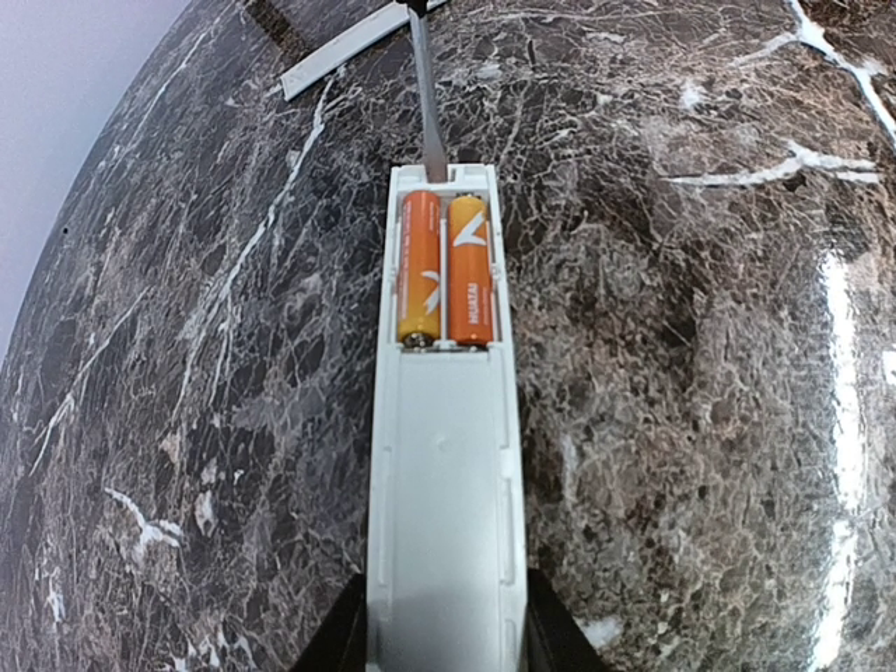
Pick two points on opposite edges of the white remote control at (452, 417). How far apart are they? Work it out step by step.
Real size ≈ 2.8 cm
Edge pixels: (374, 417), (518, 418)
Size in pixels = √((518 - 374)² + (418 - 417)²) = 144 px
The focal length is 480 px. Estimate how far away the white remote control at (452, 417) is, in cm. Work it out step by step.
Depth = focal length × real size / size in pixels = 480 × 2.8 / 144 = 9.3 cm
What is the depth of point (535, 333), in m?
0.127
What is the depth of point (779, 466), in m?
0.090
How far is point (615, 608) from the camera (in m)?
0.095
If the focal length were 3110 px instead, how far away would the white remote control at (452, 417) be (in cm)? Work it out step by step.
Depth = focal length × real size / size in pixels = 3110 × 2.8 / 144 = 60.5 cm
